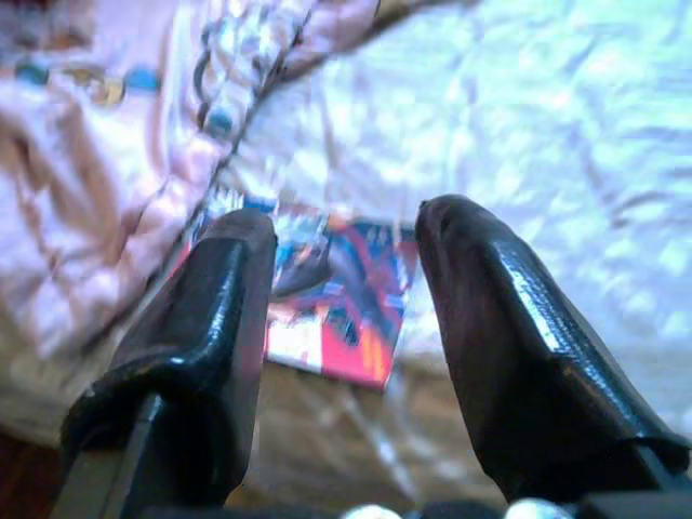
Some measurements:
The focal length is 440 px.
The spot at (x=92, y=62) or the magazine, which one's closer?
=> The magazine.
